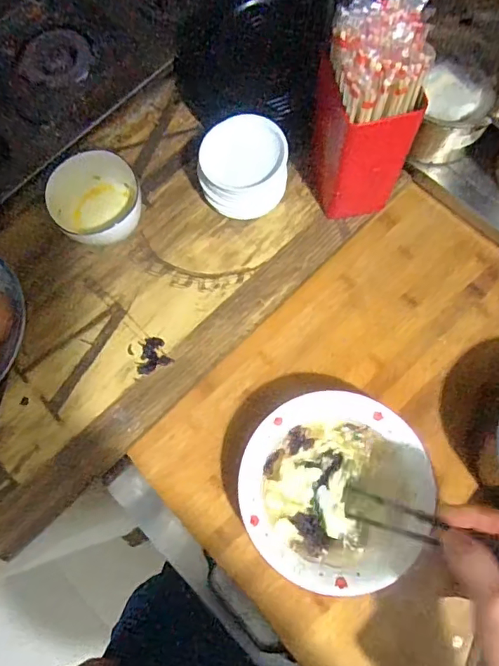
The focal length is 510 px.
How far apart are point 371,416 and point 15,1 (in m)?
0.70

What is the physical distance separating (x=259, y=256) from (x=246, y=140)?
127mm

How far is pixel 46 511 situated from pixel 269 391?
0.26m

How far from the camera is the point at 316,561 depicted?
46.9 cm

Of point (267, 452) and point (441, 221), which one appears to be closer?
point (267, 452)

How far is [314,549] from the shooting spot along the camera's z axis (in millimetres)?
473

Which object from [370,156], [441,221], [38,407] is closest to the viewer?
[370,156]

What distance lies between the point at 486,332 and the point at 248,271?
27.7 centimetres

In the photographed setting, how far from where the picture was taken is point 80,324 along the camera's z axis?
1.873 ft

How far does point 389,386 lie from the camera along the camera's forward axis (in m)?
0.55

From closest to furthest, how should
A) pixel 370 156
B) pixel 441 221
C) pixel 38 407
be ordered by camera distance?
pixel 370 156 → pixel 38 407 → pixel 441 221

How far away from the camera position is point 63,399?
550 millimetres

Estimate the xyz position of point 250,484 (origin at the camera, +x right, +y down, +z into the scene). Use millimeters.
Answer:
(1, 145, 486)

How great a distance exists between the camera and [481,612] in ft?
1.06

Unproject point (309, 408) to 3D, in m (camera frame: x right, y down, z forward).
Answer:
(0.060, 0.075, 0.507)

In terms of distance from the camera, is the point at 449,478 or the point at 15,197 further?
the point at 15,197

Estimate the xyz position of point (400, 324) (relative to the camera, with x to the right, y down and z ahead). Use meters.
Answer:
(0.171, -0.009, 0.574)

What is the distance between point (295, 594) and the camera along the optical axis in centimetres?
50.1

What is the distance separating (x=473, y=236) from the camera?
59.5 centimetres

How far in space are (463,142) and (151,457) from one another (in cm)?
48.9

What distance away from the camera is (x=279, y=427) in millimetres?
503

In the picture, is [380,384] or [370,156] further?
[380,384]

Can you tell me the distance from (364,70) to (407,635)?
509 mm
